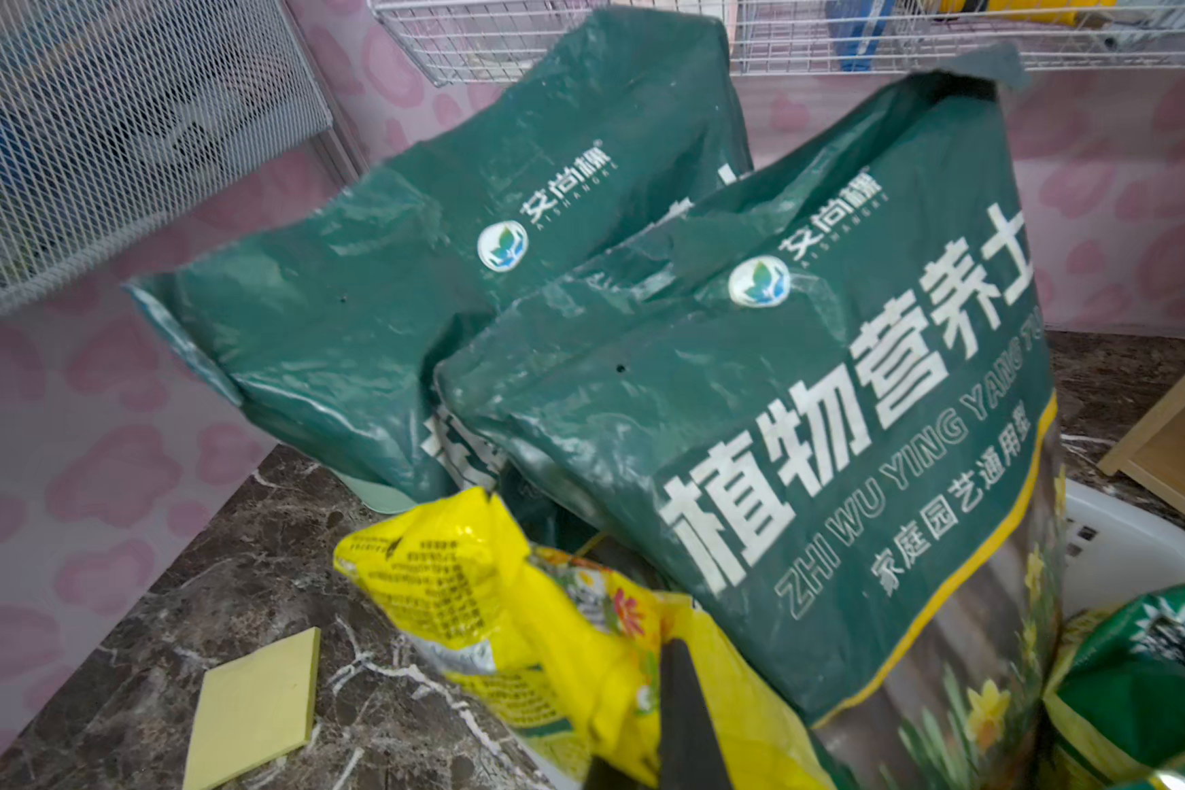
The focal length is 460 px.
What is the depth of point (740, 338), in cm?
13.6
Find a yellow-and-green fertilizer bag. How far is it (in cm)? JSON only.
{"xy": [1166, 667], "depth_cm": 15.7}
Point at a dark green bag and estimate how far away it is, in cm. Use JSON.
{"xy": [772, 389], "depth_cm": 13.3}
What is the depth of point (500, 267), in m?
0.164
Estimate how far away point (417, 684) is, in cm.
32.7
